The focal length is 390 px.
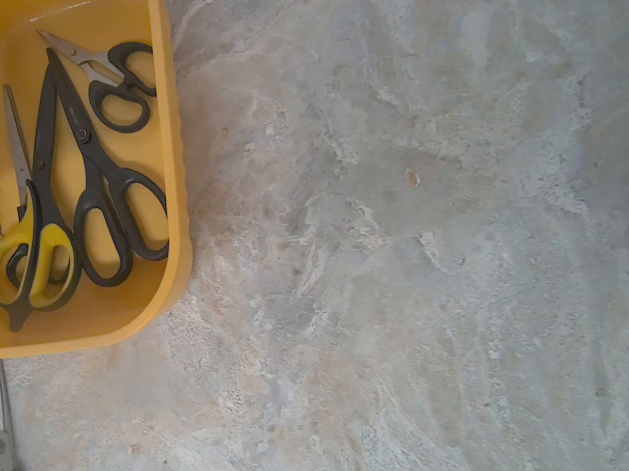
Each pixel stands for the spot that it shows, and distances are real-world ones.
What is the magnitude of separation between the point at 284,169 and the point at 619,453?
0.239 metres

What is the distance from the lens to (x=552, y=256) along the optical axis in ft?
0.850

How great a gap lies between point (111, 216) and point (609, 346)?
30.7cm

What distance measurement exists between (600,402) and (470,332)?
72 millimetres

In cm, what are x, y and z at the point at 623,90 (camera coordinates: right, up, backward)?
(16.8, 7.4, -27.3)

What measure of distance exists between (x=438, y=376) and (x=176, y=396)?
0.537 ft

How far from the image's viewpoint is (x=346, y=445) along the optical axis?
0.240m

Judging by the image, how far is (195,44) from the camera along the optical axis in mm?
278

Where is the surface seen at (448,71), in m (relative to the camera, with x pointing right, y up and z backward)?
(0.078, 0.092, -0.275)

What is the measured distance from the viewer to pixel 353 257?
25.8 cm

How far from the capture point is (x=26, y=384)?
9.54 inches

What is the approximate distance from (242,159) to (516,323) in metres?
0.189

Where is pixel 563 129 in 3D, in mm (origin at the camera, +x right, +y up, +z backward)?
(138, 55, -270)

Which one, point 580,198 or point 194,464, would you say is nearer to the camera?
point 194,464

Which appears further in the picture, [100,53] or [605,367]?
[100,53]

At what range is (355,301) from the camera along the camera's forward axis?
0.832 feet

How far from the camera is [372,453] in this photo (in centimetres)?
24.0

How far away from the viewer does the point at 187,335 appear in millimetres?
248

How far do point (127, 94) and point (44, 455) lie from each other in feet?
0.812

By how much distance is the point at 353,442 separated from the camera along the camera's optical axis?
0.790ft

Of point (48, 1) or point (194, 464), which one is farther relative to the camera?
point (48, 1)
